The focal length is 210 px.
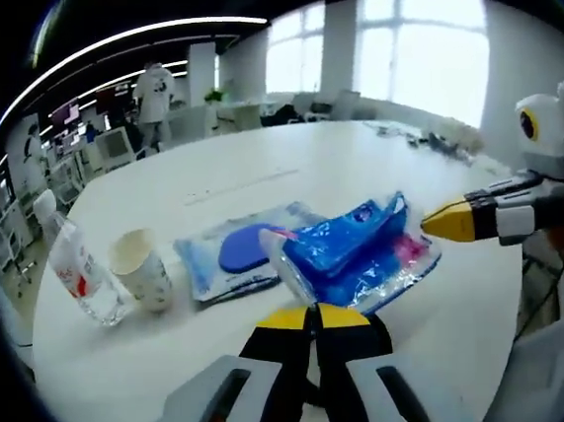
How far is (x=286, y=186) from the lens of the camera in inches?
18.28

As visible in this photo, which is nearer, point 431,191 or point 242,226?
point 242,226

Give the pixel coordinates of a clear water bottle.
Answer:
(73, 265)

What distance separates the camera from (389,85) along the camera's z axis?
1929 millimetres

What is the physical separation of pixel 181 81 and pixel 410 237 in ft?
20.176

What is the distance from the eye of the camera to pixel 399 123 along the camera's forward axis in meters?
1.439

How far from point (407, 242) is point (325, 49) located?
3449 millimetres

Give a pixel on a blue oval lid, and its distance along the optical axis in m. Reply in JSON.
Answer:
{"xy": [236, 255], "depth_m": 0.270}

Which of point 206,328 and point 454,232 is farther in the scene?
point 206,328

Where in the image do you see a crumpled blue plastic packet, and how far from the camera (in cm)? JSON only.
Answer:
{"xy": [350, 246], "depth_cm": 14.7}

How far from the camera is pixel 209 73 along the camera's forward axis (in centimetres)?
445.9

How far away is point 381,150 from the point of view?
729mm

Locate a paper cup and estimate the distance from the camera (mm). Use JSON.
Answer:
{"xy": [142, 268], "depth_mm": 168}

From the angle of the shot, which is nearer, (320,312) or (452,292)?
(320,312)

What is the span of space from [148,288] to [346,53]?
126.40 inches

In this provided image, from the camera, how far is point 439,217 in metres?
0.128

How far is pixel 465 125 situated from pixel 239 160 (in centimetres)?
150.0

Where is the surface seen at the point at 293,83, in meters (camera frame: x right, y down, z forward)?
(0.154, -2.350, 3.341)

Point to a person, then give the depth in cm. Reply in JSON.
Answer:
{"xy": [155, 93], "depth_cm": 176.4}

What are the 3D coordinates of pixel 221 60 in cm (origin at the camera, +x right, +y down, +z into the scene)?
(-184.4, -423.8, 464.4)

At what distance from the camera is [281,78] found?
3.581 m

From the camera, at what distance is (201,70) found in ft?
14.064

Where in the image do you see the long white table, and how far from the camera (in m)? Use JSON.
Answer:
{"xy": [295, 172], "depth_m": 0.534}
